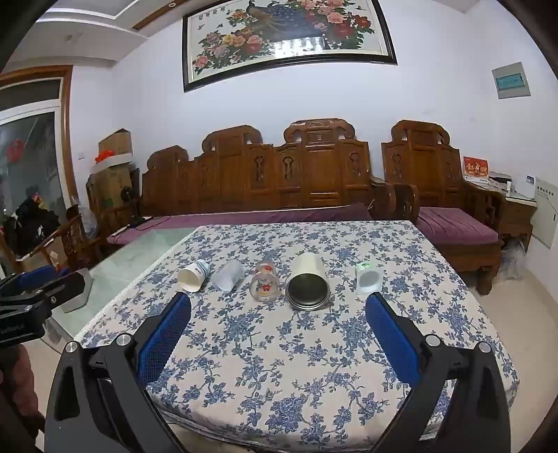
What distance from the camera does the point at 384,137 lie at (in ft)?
4.379

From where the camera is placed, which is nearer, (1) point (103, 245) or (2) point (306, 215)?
(2) point (306, 215)

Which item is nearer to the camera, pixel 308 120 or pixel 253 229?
pixel 253 229

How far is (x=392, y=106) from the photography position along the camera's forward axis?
1234 millimetres

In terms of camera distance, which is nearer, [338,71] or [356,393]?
[356,393]

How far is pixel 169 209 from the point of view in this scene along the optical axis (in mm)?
1839

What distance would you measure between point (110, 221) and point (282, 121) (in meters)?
1.742

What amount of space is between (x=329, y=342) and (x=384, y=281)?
0.233 metres

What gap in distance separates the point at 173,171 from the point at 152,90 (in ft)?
3.253

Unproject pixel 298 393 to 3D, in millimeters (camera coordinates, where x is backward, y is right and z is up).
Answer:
(-256, 31, -236)

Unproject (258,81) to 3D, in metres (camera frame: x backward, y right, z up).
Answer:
(-1.389, -0.149, 1.227)

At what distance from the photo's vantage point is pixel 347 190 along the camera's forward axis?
1449 mm

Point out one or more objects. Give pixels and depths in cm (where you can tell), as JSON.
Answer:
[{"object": "small green-and-white cup", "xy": [367, 277], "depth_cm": 44.3}, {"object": "matching armchair", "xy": [453, 216], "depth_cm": 102.9}, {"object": "cream steel-lined mug", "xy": [307, 281], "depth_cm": 45.4}, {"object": "white paper cup", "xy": [193, 275], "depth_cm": 51.4}, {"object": "flowered glass", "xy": [265, 282]}, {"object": "clear plastic cup", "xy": [228, 275]}]

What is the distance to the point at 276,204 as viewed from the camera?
5.212 feet

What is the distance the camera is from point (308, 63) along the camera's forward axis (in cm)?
125.6

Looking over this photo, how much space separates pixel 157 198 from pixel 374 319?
7.155 feet

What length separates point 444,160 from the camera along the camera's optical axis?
3.926ft

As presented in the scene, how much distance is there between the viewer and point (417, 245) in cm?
61.4
